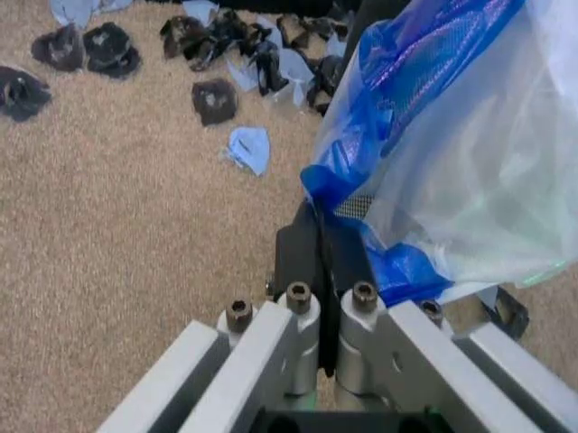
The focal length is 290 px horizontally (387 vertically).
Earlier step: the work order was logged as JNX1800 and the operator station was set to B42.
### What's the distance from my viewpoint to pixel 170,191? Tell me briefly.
It's roughly 13.5 inches from the lens.

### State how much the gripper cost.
Can't tell from the photo

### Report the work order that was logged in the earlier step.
The work order was logged as JNX1800.

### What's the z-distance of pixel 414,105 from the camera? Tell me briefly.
Approximately 4.4 inches.

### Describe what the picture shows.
A robotic gripper with black fingertips is at a blue and clear plastic bag above a tan carpet scattered with crumpled black and light blue scraps.

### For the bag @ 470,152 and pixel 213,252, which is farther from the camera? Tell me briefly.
That would be pixel 213,252.

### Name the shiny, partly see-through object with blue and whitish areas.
A plastic bag

